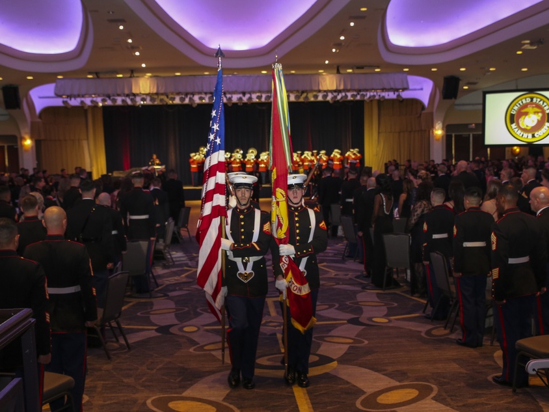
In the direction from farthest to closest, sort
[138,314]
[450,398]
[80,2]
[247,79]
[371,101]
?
[371,101], [247,79], [80,2], [138,314], [450,398]

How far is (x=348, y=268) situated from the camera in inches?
433

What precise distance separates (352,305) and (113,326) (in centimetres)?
314

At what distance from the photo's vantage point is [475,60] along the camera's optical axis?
16.5m

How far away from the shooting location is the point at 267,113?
1142 inches

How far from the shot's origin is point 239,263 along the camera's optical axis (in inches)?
210

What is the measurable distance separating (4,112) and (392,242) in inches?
819

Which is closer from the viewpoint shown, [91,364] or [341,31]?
[91,364]

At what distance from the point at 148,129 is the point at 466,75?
14971mm

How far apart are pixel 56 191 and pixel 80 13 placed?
412 centimetres

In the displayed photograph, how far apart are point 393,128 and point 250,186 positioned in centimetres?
2166

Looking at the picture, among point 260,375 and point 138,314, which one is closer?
point 260,375

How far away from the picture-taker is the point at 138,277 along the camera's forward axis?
9234 millimetres

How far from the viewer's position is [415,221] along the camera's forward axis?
8.41 m

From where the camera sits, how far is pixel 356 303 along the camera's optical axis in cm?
843

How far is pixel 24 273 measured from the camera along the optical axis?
3982 mm

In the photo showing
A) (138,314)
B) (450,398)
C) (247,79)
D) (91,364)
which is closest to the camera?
(450,398)

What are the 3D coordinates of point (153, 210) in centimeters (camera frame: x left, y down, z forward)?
(185, 7, 935)

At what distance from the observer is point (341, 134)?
1111 inches

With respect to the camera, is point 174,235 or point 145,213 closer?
point 145,213

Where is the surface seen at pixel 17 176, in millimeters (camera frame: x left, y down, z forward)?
(6871, -799, 16315)

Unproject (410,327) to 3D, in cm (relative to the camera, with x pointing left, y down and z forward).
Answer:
(-159, 142, 721)

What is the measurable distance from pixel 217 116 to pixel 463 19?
1144 cm
